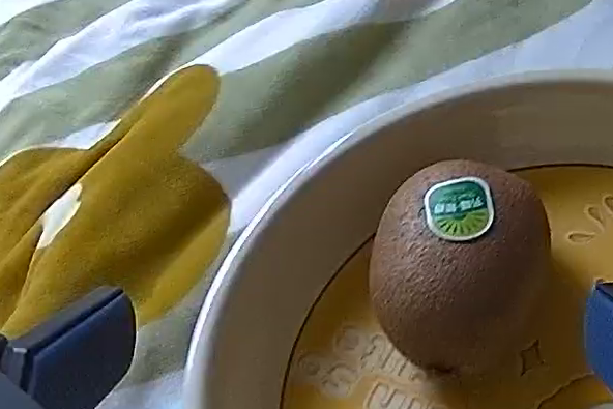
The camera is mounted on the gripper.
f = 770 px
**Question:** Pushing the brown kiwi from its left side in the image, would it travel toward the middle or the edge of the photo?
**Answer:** the edge

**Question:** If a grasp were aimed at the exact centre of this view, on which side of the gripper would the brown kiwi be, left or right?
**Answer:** right

